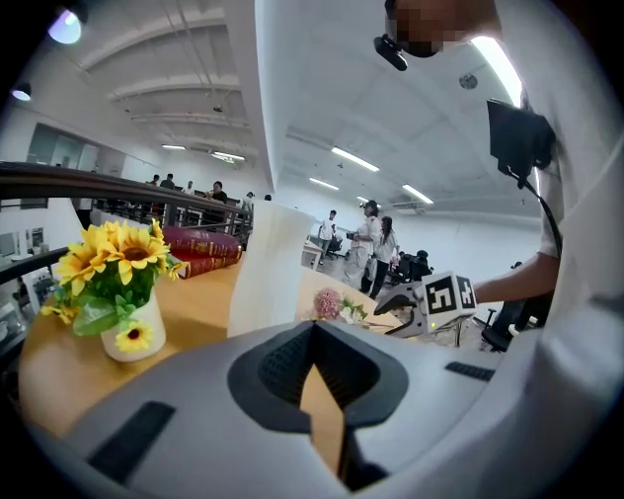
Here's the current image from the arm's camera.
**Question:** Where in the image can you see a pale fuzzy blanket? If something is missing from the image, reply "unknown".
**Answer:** unknown

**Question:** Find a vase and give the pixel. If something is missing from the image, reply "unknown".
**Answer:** (267, 264)

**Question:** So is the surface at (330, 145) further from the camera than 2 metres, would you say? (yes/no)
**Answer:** Yes

